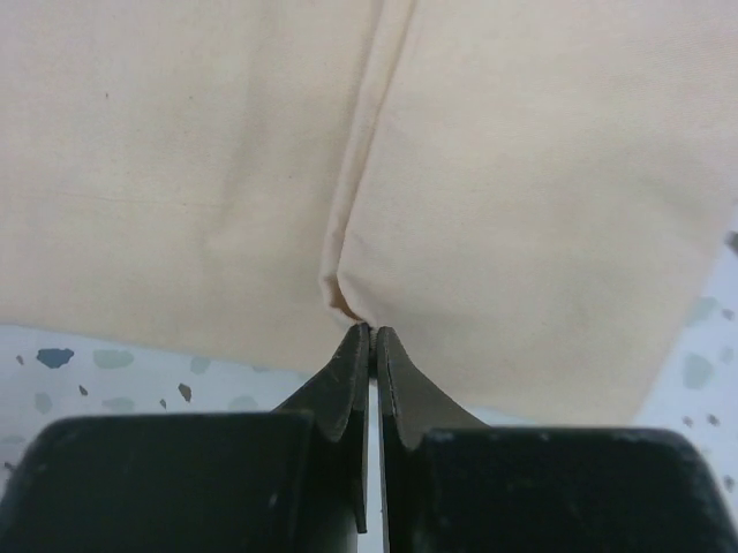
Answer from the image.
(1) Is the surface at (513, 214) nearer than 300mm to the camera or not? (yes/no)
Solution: Yes
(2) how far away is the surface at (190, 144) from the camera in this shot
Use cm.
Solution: 19cm
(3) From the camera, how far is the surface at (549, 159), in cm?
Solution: 19cm
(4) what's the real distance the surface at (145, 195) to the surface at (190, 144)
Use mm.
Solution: 31mm
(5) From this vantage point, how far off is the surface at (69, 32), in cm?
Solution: 18cm
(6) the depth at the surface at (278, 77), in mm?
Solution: 184mm
